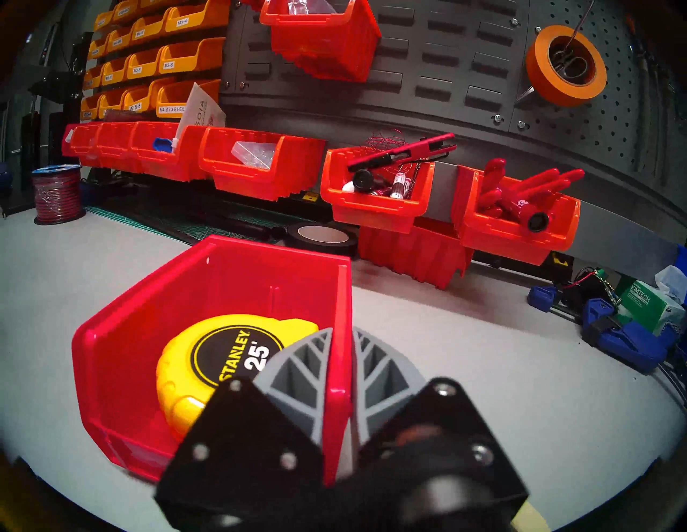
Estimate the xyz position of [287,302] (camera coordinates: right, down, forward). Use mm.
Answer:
(-37, 29, 190)

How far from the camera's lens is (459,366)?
0.212 metres

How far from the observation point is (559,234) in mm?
215

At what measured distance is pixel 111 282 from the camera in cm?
23.4

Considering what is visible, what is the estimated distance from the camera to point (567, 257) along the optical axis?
44.3cm

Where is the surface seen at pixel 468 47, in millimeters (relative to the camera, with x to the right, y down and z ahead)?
(185, -307, 313)

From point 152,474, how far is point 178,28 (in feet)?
1.872

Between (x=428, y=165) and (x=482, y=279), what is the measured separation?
251 millimetres

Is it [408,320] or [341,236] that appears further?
[341,236]

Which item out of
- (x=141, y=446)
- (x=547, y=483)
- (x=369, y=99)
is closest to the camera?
(x=141, y=446)

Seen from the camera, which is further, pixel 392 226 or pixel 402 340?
pixel 392 226

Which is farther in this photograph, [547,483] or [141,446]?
[547,483]

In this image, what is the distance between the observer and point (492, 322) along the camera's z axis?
0.283 meters

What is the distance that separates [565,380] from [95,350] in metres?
0.338

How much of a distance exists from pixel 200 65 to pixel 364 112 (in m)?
0.276

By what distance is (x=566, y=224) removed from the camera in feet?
0.680

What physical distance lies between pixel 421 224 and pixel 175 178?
352mm

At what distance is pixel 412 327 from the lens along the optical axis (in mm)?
254

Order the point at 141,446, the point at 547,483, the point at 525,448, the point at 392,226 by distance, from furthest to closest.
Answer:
the point at 392,226, the point at 525,448, the point at 547,483, the point at 141,446

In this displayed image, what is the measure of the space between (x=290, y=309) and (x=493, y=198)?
7.80 inches

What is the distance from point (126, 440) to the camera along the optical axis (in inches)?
3.27

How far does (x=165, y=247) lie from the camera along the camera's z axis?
32.5 centimetres

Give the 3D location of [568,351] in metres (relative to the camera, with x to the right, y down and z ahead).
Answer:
(0.253, 0.097, 0.245)
